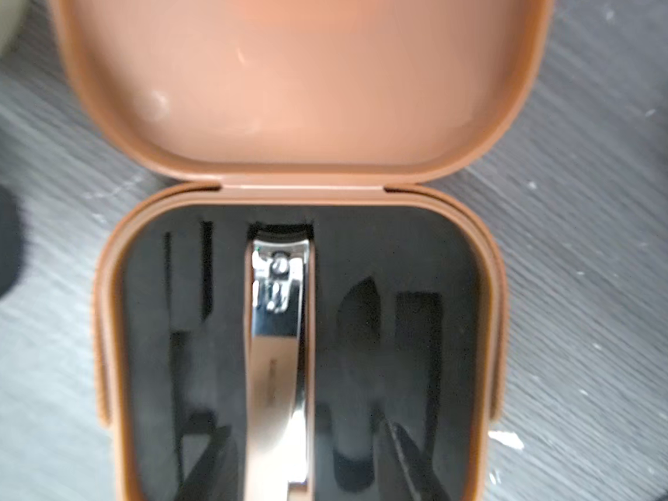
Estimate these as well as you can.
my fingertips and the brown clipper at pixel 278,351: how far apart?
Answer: approx. 23 millimeters
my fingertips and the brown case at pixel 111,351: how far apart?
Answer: approx. 58 millimeters
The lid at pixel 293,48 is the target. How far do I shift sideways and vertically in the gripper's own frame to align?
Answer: left: 8 millimeters; up: 80 millimeters
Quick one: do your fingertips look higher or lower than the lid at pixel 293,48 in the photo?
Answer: lower
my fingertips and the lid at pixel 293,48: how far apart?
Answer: approx. 86 millimeters
